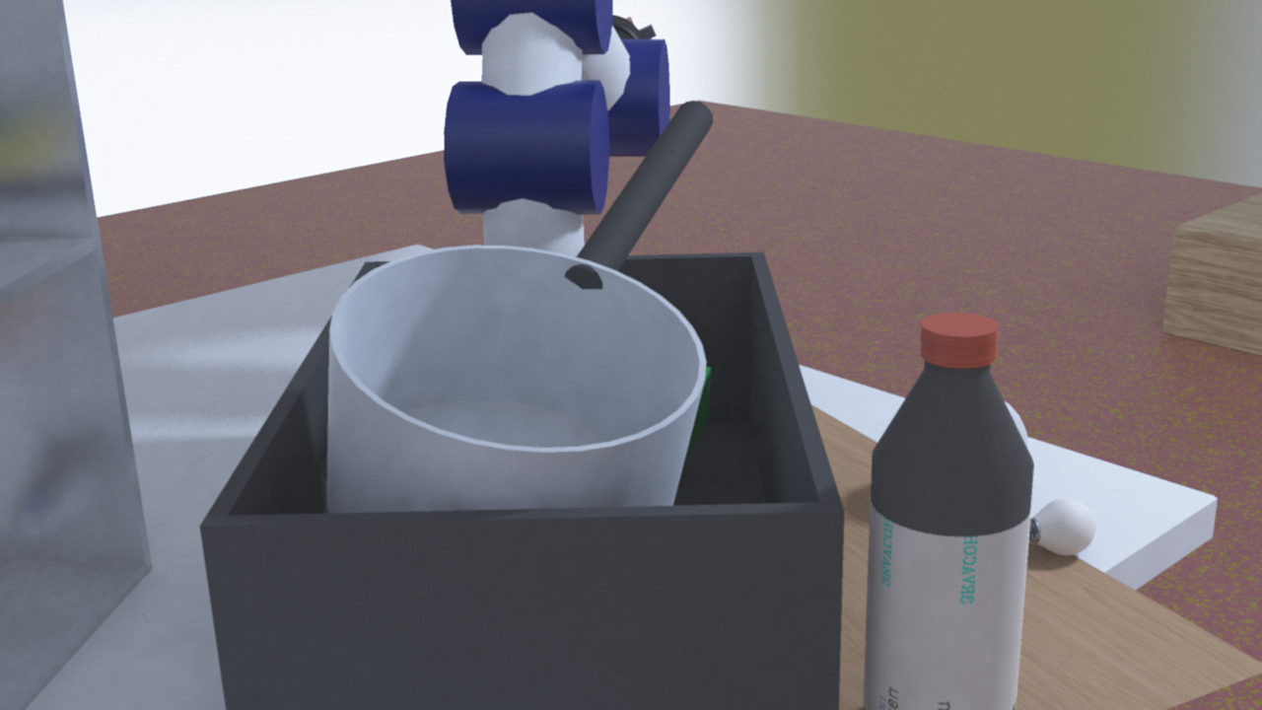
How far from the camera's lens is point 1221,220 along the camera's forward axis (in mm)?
3670

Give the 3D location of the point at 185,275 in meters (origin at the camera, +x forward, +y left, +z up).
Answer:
(4.460, 1.385, 0.247)

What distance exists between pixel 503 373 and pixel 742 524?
217 mm

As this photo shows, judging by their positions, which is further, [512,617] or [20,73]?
[20,73]

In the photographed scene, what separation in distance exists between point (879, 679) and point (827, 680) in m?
0.023

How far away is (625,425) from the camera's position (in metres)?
0.740

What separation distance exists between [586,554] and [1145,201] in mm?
4833

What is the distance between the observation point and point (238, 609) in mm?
592

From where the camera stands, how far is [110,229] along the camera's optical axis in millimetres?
5027

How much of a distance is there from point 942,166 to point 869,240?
44.88 inches

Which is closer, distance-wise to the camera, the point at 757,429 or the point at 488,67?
the point at 757,429

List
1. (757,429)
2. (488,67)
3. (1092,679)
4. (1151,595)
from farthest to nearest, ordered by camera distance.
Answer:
(1151,595), (488,67), (757,429), (1092,679)

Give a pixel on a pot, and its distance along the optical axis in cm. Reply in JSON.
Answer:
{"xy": [518, 370], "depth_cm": 75.4}

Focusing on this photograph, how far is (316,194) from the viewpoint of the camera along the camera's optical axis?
17.845 ft

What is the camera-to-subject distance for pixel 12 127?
71.2 centimetres

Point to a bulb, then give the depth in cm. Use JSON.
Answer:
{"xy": [1063, 527], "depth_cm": 77.0}

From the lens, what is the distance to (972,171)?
5529 millimetres

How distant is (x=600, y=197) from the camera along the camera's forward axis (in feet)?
3.229

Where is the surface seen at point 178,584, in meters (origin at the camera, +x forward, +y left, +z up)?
(0.782, 0.247, -0.125)
